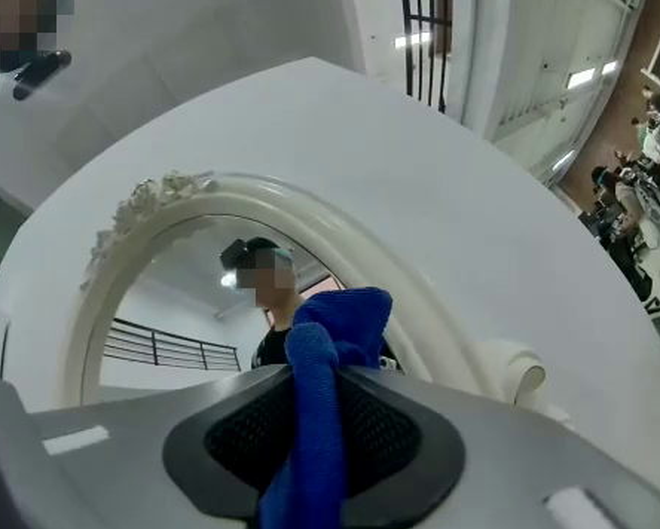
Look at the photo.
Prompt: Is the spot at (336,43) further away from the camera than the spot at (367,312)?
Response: yes

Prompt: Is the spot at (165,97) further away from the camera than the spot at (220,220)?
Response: yes

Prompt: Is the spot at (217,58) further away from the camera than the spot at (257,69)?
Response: no

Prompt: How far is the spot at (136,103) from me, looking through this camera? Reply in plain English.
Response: Looking through the camera, the spot at (136,103) is about 8.3 ft away.

